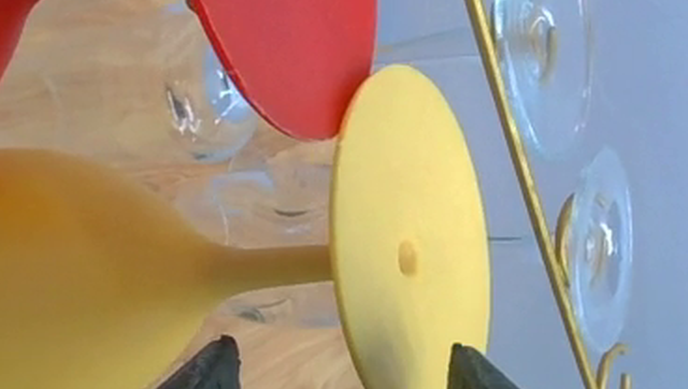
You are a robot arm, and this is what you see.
Tell me whether pixel (8, 25) is closer to the camera than pixel (640, 118). Yes or no?
Answer: Yes.
Okay, pixel (279, 47) versus pixel (90, 373): which one's closer to the camera?
Answer: Pixel (279, 47).
How far back from the lens is pixel (109, 367)?
Answer: 18.7 cm.
What depth does the camera see pixel (290, 376) at?
Answer: 69.7 cm.
What's the depth to pixel (316, 115)?
Answer: 13.3 cm.
Tell me how far it is between pixel (279, 47) and pixel (109, 367).
Answer: 10.0 cm.
